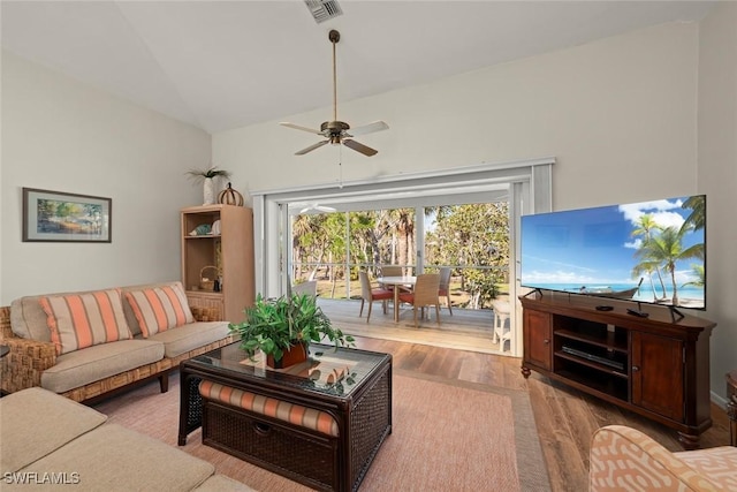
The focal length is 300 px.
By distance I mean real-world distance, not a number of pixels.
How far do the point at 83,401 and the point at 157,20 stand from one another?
342cm

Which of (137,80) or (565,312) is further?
(137,80)

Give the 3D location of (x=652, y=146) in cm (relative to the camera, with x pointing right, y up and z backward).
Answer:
(241, 84, -257)

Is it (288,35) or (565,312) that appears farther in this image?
(288,35)

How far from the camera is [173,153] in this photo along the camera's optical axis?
4.14m

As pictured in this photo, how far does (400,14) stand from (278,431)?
3.30m

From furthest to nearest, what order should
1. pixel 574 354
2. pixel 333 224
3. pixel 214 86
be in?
1. pixel 333 224
2. pixel 214 86
3. pixel 574 354

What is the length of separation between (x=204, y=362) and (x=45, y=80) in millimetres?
3380

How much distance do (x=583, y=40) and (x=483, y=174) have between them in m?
1.42

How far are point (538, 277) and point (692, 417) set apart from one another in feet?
4.12

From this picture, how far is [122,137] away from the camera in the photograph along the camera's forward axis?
3.59m

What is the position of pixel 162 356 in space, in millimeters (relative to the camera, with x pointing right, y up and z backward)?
(-1688, -908, -2490)

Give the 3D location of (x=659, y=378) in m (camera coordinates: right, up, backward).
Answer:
(1.81, -0.83, -1.89)

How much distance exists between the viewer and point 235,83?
3.67m

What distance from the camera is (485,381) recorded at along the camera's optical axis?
2697 mm

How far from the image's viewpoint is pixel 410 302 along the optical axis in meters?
4.76

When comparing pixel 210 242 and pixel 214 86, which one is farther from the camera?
pixel 210 242

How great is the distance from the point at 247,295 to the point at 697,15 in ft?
17.4

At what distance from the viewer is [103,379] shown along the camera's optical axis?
2123mm

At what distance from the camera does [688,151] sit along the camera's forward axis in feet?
8.13

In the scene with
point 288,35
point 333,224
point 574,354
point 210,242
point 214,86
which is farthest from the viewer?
point 333,224

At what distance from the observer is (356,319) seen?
517cm

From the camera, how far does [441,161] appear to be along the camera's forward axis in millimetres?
3369
